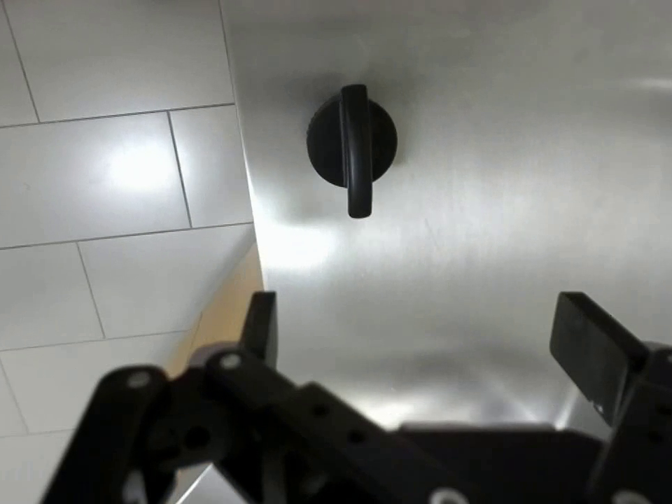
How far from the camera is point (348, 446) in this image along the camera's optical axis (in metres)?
0.083

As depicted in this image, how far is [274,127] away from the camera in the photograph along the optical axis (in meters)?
0.391

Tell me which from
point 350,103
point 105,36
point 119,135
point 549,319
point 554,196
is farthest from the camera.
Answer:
point 119,135

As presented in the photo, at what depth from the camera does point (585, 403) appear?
0.553 m

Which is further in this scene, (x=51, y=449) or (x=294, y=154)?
(x=51, y=449)

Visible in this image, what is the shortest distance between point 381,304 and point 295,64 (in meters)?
0.222

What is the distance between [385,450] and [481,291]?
16.48 inches

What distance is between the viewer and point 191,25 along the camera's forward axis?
3.736 feet

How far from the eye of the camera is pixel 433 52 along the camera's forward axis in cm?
38.5

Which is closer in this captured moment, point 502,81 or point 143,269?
point 502,81

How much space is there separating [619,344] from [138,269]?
139.5cm

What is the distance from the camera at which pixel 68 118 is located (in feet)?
3.925

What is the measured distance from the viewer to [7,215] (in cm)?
128.2

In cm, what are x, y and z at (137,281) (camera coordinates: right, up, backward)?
(-54.9, -8.2, -139.9)

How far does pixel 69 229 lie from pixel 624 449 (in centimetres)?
143.9

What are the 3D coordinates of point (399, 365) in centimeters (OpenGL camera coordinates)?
(6.2, -11.1, -50.7)

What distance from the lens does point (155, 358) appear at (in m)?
1.510

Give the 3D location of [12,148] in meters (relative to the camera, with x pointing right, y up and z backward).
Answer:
(-0.784, 0.250, -1.215)

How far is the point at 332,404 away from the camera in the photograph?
94mm

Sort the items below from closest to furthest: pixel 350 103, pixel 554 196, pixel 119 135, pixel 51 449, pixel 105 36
1. pixel 350 103
2. pixel 554 196
3. pixel 105 36
4. pixel 119 135
5. pixel 51 449

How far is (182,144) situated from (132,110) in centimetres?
13.5

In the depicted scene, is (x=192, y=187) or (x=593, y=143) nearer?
(x=593, y=143)
